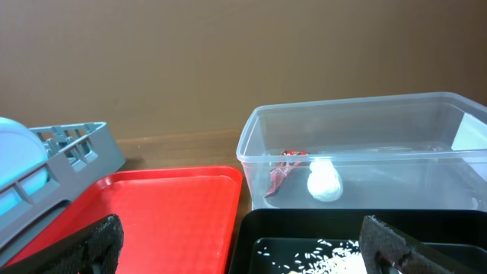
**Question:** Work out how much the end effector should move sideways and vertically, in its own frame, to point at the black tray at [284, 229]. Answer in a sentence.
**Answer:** Move the gripper 5.4cm to the right and 16.2cm down.

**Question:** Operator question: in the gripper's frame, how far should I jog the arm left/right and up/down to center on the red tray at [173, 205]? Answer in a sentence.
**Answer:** The in-plane displacement from the gripper axis to the red tray at [173, 205] amounts to 11.4cm to the left and 20.0cm down.

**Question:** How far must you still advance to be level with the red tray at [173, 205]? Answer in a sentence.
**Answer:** That'd be 25.0cm.

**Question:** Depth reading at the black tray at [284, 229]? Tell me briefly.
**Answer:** Around 30.7cm.

